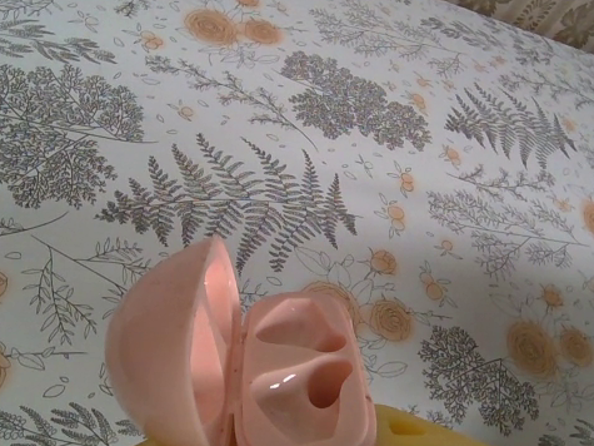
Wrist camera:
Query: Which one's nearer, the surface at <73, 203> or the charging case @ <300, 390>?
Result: the charging case @ <300, 390>
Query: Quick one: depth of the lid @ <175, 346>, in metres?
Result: ~0.061m
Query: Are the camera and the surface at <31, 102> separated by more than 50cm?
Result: no
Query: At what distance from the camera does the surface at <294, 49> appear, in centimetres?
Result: ~40.2cm
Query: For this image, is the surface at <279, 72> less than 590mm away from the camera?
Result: yes
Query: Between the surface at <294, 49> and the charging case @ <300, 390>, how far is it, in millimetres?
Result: ~367mm
